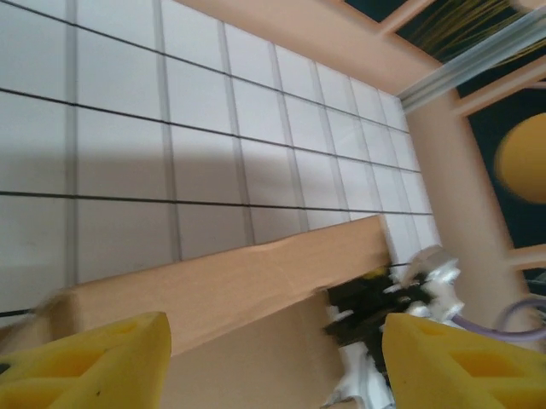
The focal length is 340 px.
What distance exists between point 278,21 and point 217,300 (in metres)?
0.505

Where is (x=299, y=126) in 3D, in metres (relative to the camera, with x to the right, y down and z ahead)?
(0.045, -0.131, 0.553)

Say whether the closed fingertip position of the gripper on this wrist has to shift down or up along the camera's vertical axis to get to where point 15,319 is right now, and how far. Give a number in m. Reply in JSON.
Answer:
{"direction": "down", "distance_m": 0.055}

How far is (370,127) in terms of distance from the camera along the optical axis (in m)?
0.696

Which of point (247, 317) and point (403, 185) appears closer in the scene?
point (247, 317)

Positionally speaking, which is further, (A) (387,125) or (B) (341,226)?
(A) (387,125)

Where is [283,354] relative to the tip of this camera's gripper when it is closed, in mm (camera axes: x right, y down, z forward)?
(13, 143, 307)

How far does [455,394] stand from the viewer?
0.060m

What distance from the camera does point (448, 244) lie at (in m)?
0.761

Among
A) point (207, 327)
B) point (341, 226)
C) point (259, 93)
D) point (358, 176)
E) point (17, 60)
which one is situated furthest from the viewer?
point (358, 176)

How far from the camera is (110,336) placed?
0.075 m

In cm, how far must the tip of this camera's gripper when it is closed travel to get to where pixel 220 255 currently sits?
12.1

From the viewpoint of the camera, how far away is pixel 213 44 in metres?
0.491

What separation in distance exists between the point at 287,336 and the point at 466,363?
36.3cm

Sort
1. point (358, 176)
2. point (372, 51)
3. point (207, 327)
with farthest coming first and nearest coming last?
point (372, 51), point (358, 176), point (207, 327)

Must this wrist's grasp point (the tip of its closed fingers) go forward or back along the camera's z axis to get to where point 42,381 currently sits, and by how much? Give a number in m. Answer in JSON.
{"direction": "back", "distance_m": 0.035}

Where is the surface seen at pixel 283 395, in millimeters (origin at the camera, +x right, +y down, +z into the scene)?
(14, 218, 385)

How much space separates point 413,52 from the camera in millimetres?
694

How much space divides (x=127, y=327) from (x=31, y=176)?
0.951 ft

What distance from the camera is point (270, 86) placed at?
0.541 metres

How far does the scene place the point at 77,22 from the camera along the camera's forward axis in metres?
0.371

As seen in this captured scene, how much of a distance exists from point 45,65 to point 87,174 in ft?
0.396

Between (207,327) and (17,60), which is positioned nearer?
(207,327)

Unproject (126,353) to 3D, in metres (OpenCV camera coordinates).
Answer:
(-0.030, 0.030, 0.069)

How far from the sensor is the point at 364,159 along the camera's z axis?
645 mm

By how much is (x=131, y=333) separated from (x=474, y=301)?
82.0 centimetres

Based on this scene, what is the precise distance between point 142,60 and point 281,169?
0.231 meters
